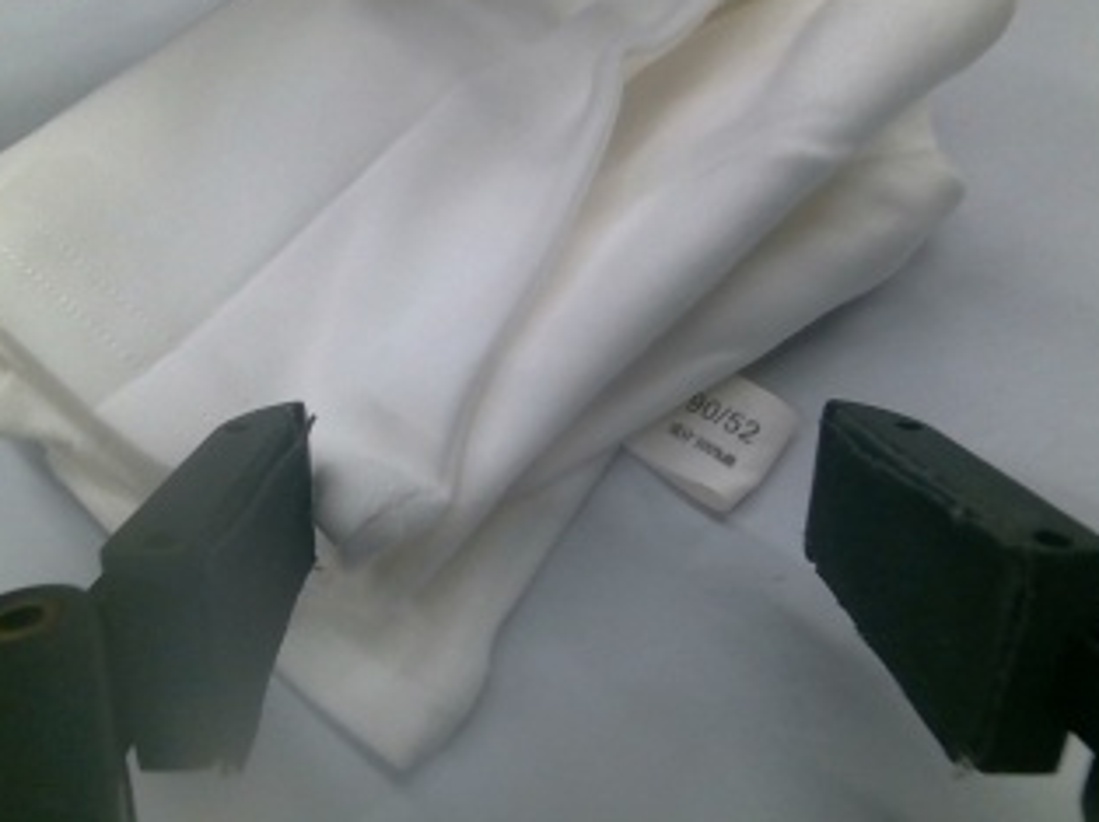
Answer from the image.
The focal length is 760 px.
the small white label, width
0.7 inches
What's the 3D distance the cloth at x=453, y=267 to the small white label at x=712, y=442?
2.1 inches
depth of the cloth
4.9 inches
